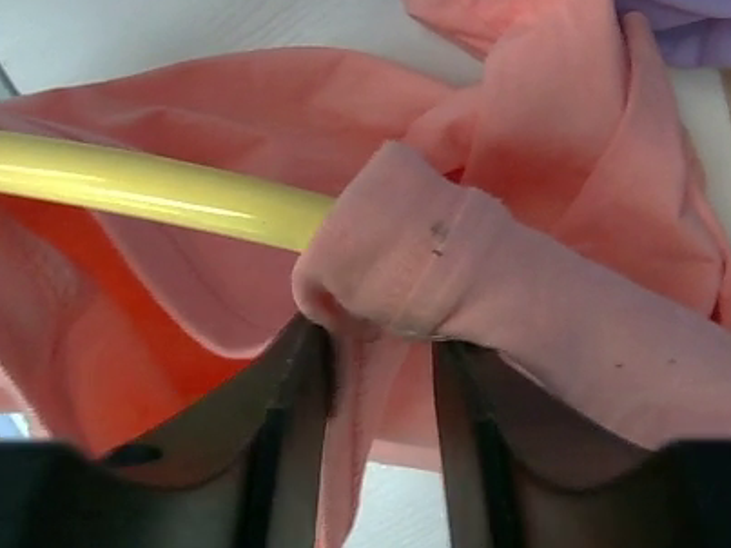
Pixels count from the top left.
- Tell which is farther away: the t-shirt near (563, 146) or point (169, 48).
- The more distant is point (169, 48).
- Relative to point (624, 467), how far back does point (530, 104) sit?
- Something like 9.5 in.
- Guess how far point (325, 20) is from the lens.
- 15.3 in.
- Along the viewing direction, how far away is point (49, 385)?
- 5.8 in, roughly.
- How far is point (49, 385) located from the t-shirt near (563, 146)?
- Straight line: 9.5 in.
